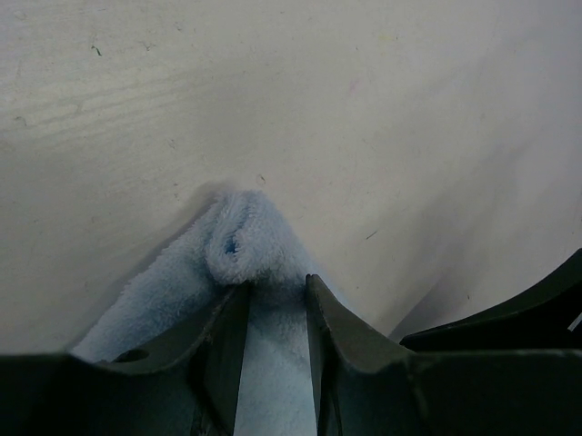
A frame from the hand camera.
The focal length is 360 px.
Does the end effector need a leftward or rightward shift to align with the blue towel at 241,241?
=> Pretty sure it's left.
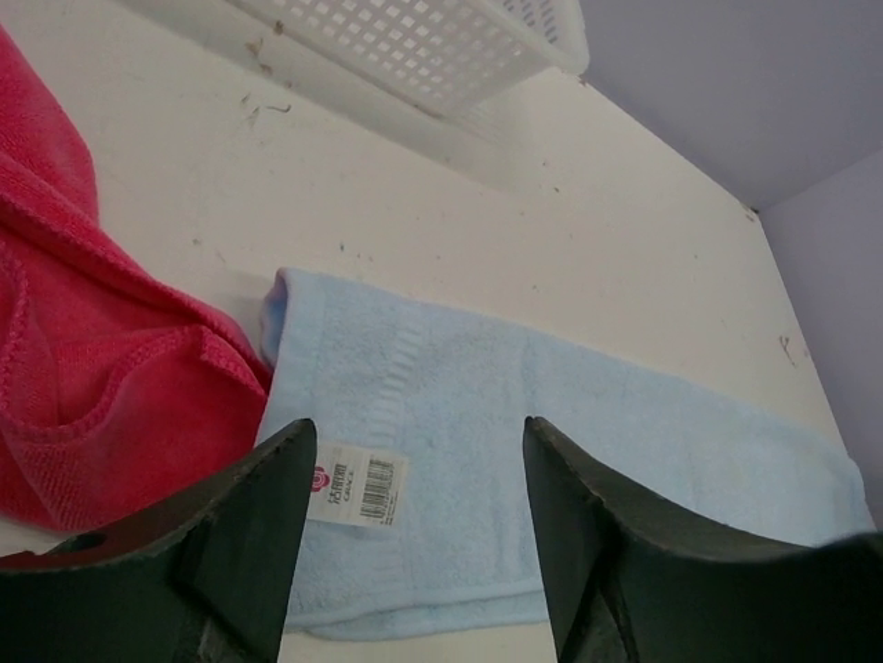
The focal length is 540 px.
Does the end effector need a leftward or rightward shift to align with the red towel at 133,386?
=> Pretty sure it's left.
